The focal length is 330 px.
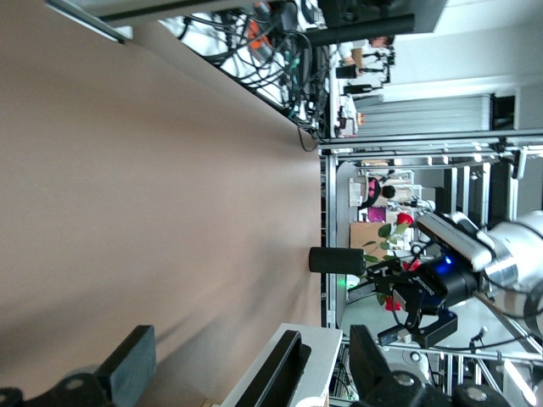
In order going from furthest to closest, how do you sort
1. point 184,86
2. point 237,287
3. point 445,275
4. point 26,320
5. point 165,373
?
point 237,287 > point 445,275 > point 184,86 > point 165,373 > point 26,320

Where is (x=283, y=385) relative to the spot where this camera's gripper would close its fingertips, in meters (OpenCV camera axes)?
(0.019, 0.094, 0.122)

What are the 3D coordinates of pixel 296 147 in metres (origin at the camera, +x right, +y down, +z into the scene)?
(0.070, -0.186, 1.035)

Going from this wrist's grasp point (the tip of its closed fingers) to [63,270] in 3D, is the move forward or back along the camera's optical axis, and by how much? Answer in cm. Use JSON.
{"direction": "forward", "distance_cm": 9.4}

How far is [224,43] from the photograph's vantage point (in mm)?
533

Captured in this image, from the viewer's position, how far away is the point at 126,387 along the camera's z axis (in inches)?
4.81

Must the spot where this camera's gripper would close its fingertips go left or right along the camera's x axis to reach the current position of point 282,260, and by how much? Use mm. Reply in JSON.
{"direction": "right", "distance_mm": 34}

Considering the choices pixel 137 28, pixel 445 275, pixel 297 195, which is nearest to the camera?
pixel 137 28

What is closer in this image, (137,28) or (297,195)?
(137,28)

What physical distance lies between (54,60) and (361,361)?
294 millimetres

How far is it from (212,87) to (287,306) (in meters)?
0.647

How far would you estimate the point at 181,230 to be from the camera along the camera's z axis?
1.378ft

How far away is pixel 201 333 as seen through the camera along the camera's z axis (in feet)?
1.539

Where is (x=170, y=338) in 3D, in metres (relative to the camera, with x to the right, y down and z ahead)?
(-0.125, 0.159, 0.396)

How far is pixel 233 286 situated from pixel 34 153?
39.9cm

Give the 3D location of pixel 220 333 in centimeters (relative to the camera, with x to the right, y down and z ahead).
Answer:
(-8.7, 20.3, 52.6)

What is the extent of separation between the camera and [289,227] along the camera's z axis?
952 mm

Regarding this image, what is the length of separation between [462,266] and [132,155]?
0.491 m

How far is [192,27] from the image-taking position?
1.441 feet

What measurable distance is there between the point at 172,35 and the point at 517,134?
1.297 m

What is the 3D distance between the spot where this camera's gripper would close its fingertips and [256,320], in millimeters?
555

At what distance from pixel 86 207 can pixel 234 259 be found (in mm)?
325

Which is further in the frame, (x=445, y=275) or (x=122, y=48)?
(x=445, y=275)

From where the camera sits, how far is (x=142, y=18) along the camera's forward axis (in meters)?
0.285

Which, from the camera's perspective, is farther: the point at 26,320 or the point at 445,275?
the point at 445,275

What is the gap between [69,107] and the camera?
26.3cm

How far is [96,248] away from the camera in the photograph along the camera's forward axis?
29.0cm
